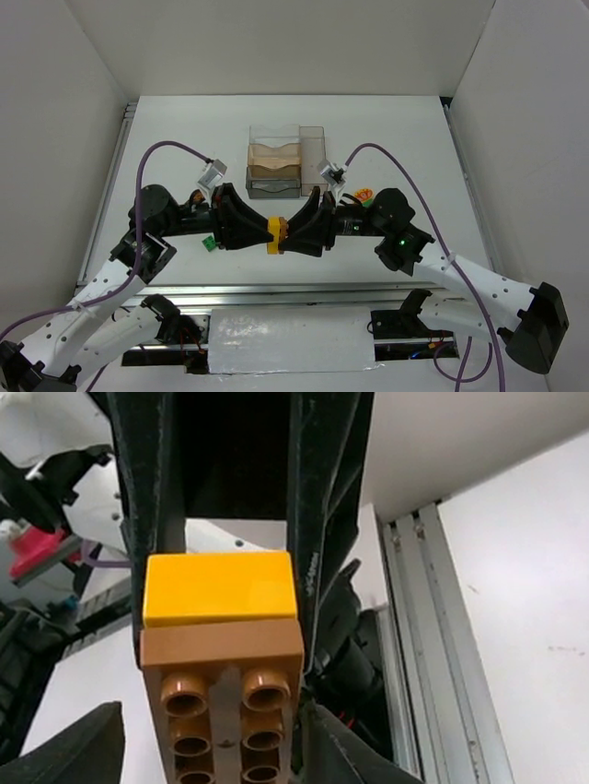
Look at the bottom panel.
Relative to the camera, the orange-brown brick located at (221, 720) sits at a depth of 5 in.
